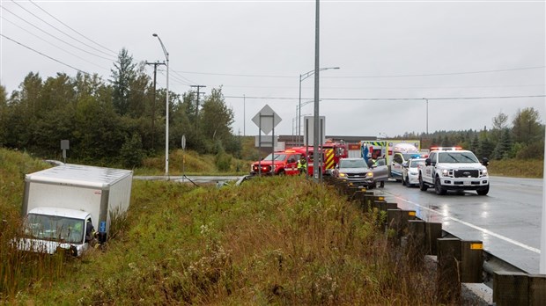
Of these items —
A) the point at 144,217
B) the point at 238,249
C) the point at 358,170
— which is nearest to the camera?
the point at 238,249

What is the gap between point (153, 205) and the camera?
992 inches

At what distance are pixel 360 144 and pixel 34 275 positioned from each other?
3829cm

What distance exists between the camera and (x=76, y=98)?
7769cm

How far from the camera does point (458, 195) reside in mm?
23141

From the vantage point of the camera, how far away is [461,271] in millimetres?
4871

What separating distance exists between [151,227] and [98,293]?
28.3 feet

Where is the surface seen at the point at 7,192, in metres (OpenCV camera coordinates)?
(-11.46, 1.69, 24.56)

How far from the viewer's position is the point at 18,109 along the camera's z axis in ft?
215

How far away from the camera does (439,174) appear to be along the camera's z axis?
2319 centimetres

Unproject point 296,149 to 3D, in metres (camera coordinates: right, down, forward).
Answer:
(1.73, -0.29, 42.12)

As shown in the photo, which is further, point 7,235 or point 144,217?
point 144,217

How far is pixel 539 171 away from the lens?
56.8 metres

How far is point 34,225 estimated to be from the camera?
1220 centimetres

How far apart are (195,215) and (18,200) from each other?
11.8 metres

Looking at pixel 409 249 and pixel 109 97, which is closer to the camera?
pixel 409 249

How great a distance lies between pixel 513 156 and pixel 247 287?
2848 inches

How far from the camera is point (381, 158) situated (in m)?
39.3

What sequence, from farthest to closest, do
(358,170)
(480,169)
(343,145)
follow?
1. (343,145)
2. (358,170)
3. (480,169)

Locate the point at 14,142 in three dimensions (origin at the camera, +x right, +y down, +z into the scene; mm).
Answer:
(-28974, -1135, 63812)

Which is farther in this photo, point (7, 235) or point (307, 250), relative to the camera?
point (7, 235)

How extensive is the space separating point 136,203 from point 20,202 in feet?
18.2

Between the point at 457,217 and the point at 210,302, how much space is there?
427 inches
